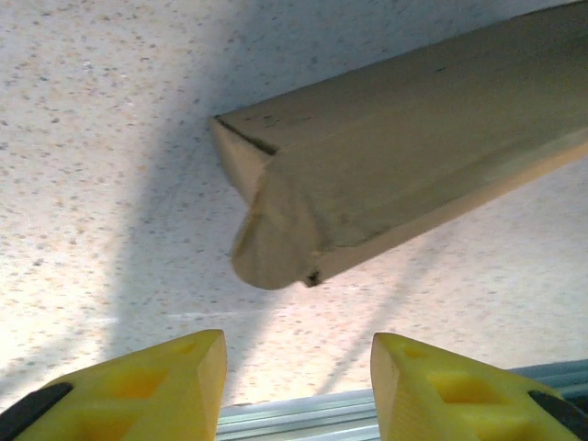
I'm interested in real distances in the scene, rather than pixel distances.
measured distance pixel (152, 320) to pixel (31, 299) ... 8.3 cm.
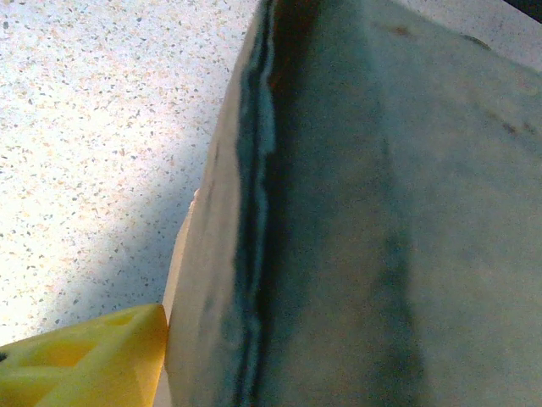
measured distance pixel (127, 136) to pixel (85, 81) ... 5.3 cm.
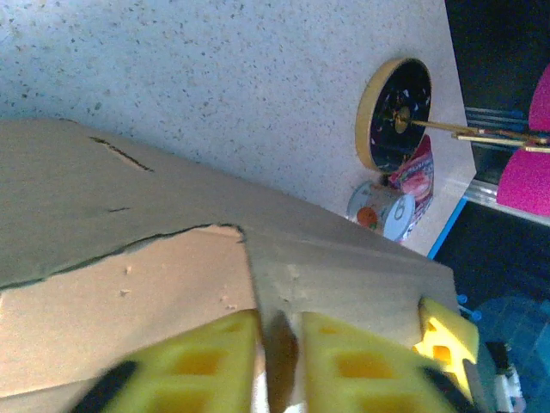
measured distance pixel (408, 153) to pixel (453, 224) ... 42.0 cm.
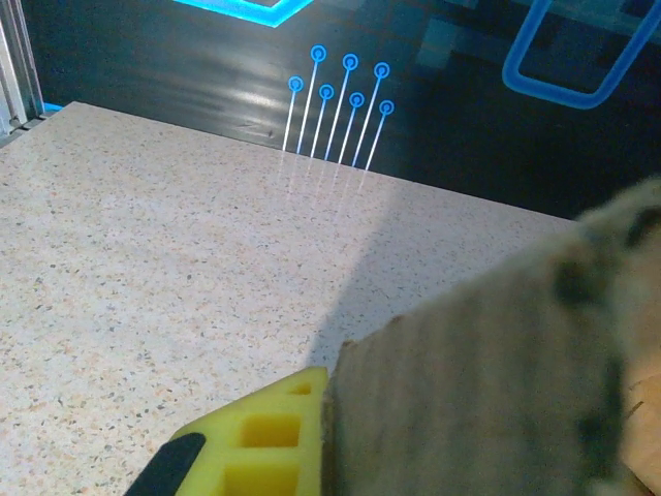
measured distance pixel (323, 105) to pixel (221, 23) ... 14.0 cm.
